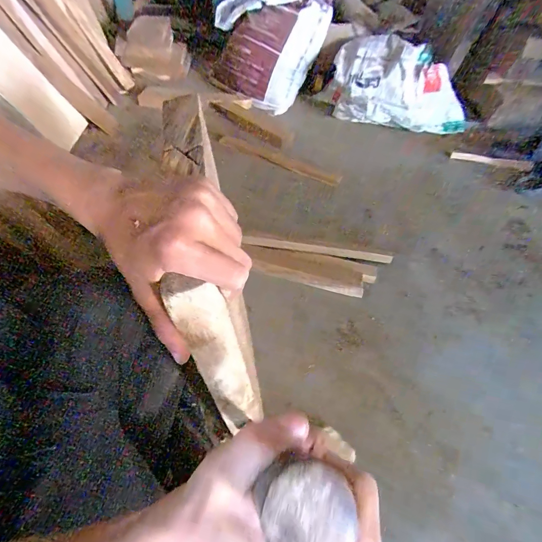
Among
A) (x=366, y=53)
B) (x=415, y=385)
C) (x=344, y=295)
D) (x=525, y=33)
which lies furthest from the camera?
(x=366, y=53)

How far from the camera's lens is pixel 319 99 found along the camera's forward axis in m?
1.403

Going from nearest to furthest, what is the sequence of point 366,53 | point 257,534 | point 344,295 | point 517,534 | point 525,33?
point 257,534
point 517,534
point 344,295
point 525,33
point 366,53

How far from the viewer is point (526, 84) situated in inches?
48.79

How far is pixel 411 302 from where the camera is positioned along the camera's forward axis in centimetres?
75.6

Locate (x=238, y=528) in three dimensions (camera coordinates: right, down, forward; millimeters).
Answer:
(-14, 112, 140)

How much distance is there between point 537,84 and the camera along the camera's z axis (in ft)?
3.994

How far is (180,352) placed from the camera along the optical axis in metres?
0.226

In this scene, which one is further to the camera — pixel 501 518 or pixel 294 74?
pixel 294 74

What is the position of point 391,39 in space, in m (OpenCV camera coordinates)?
(0.404, -0.779, 1.331)

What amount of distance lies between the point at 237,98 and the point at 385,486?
1335mm

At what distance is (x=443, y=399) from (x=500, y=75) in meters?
1.150

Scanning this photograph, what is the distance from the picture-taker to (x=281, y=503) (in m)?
0.114

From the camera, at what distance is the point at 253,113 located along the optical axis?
51.62 inches

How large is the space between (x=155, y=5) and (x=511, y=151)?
190.9 centimetres

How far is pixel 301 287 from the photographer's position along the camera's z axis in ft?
2.490

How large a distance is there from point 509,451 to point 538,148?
1.050m

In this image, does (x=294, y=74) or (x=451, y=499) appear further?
(x=294, y=74)

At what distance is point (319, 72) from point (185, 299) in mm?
1366

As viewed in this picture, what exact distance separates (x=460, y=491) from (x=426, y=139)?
1149 mm

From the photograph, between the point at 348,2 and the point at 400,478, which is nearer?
the point at 400,478

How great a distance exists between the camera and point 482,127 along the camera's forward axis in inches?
50.76

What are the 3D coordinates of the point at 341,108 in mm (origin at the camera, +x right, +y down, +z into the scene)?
(246, -578, 1368)
